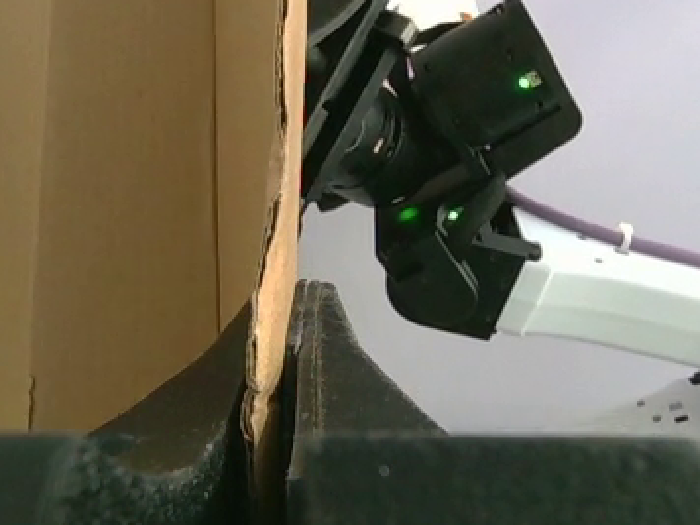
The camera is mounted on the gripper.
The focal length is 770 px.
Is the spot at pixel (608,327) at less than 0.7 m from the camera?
Yep
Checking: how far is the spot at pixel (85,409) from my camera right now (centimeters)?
It's 20.6 cm away.
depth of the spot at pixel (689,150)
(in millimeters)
Close to 739 mm.
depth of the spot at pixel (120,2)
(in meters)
It's about 0.218 m away.
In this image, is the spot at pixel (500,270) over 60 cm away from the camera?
Nope
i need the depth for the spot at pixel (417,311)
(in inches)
Roughly 15.6 in.
